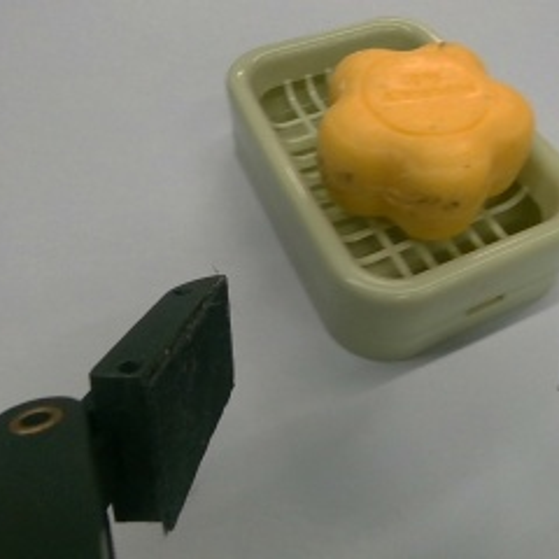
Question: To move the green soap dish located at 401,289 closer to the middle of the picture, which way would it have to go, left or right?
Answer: left

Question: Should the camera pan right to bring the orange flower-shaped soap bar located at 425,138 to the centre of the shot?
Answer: yes

